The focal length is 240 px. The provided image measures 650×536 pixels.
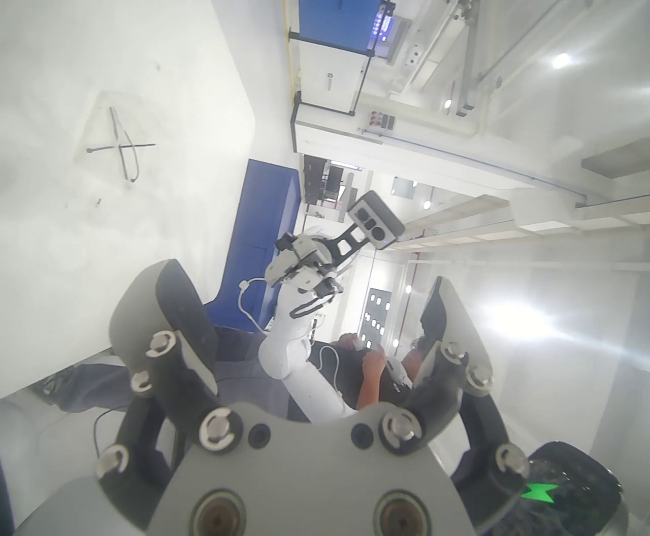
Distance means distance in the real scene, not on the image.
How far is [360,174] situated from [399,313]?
173.82 inches

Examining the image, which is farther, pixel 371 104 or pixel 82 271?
pixel 371 104

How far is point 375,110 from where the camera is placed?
429.6 cm

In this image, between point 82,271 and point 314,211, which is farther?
point 314,211

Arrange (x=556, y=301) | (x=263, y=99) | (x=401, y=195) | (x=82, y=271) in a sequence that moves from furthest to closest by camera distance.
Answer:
(x=401, y=195)
(x=556, y=301)
(x=263, y=99)
(x=82, y=271)

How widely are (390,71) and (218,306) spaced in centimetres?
571.3

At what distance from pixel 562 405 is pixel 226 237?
587.1 cm

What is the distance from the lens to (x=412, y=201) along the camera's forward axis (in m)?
7.135

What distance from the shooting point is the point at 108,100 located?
26.1cm

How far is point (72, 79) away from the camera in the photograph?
213 millimetres

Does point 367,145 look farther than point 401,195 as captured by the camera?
No

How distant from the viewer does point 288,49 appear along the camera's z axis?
314.2cm

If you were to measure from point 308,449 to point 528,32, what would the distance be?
538.3 cm

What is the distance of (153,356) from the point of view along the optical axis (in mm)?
69

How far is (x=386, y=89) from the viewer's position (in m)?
4.621

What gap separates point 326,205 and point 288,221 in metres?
6.385

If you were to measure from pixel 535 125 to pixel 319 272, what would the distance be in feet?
18.737

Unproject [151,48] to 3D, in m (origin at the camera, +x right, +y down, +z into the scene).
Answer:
(-0.219, -0.291, 0.297)

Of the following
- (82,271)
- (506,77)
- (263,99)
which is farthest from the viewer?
(506,77)

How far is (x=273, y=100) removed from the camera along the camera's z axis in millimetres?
3119

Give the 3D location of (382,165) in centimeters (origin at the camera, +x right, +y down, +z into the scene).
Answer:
(132.8, -205.8, 484.5)

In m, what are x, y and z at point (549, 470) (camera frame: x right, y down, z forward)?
(0.390, 0.338, 0.357)

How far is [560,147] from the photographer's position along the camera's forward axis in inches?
144.79
